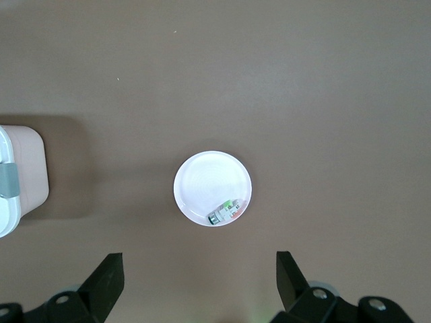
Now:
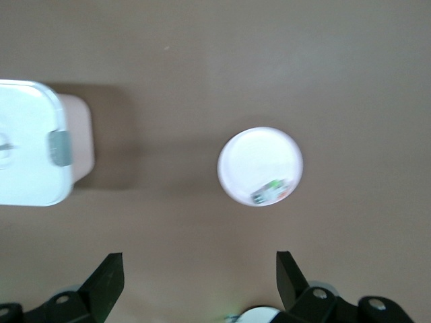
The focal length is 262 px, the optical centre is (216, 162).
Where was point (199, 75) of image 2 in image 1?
[150, 104]
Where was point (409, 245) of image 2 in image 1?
[359, 255]
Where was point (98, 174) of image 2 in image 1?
[54, 203]
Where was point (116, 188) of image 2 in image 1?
[72, 216]
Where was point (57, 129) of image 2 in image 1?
[2, 162]
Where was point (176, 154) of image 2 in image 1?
[131, 180]
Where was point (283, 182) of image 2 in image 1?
[235, 202]
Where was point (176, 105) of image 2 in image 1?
[130, 133]
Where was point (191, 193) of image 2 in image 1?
[148, 217]
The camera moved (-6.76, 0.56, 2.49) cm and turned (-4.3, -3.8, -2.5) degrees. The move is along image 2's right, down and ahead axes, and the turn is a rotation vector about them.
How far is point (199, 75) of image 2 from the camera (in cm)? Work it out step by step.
In image 1: (150, 104)
Lens distortion: small
Corrected for the turn = (150, 104) rotated by (4.3, 3.8, 2.5) degrees = (170, 81)
Parallax in x = 170 − 199 = -29 px
Pixels from centre = 170 − 216 = -46 px
Depth = (focal length × move right − pixels from centre × move ahead) ÷ parallax = (262 × (-6.76) − (-46) × 2.49) ÷ (-29) = (-1771.12 − (-114.54)) ÷ (-29) = -1656.58 ÷ (-29) = 57.1 cm
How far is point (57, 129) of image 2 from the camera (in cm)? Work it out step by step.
In image 1: (2, 162)
Lens distortion: small
Corrected for the turn = (2, 162) rotated by (4.3, 3.8, 2.5) degrees = (29, 134)
Parallax in x = 29 − 57 = -28 px
Pixels from centre = 29 − 216 = -187 px
Depth = (focal length × move right − pixels from centre × move ahead) ÷ parallax = (262 × (-6.76) − (-187) × 2.49) ÷ (-28) = (-1771.12 − (-465.63)) ÷ (-28) = -1305.49 ÷ (-28) = 46.6 cm
